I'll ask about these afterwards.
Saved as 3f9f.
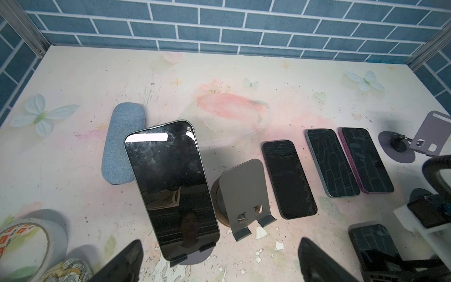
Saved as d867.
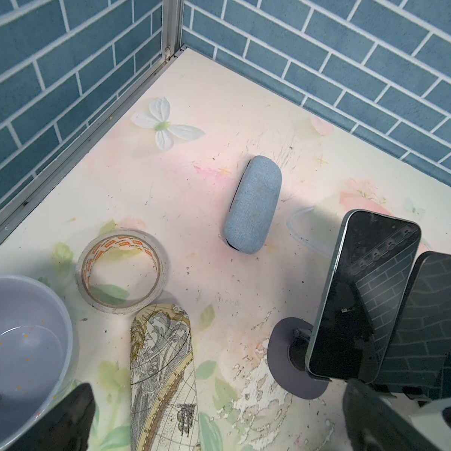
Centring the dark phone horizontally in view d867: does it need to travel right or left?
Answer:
Left
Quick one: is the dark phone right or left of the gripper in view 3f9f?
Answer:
Right
